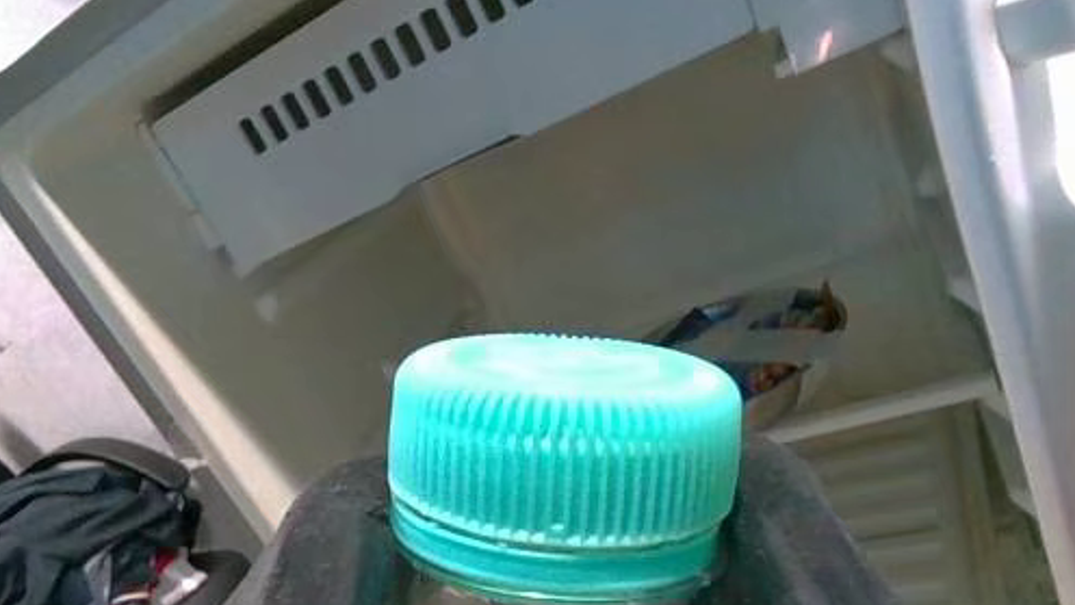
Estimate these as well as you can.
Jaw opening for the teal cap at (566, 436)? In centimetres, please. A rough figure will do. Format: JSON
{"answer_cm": 3}
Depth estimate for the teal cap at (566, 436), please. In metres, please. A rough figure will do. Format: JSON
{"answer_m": 0.07}
